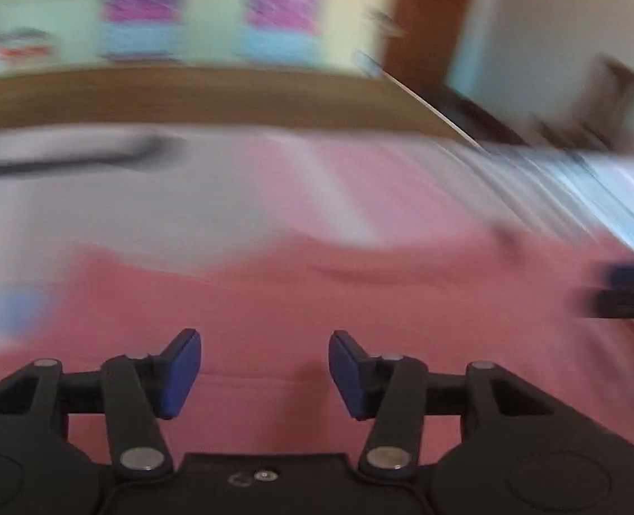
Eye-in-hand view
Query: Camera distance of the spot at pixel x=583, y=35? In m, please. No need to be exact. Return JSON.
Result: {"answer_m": 2.0}
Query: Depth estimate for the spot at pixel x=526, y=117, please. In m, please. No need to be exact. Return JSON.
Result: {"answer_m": 2.7}
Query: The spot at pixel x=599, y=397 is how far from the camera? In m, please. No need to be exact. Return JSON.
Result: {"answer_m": 0.2}
